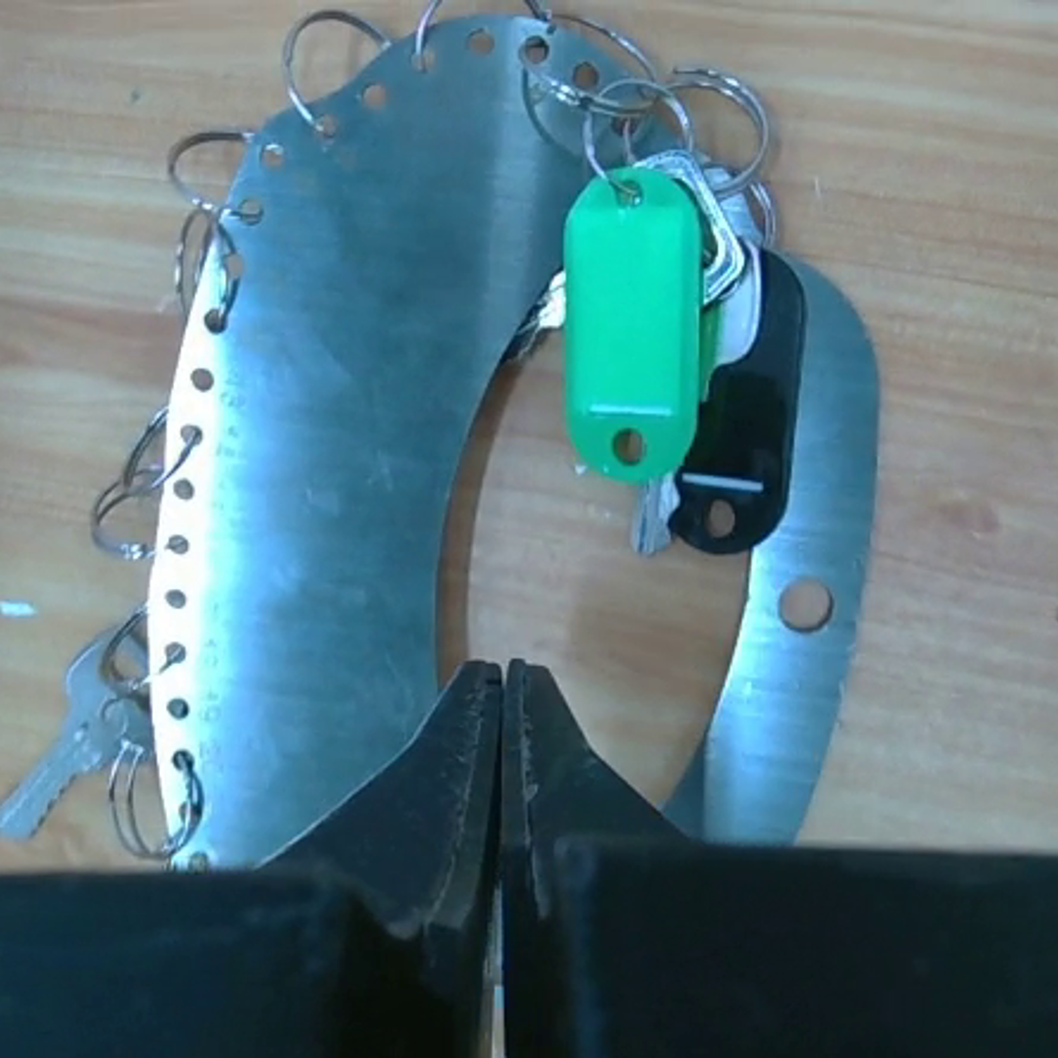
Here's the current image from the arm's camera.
The horizontal direction the green tag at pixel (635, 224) must move in the image to reach the silver key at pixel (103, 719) is left.
The vertical direction in the picture that takes the green tag to the silver key is down.
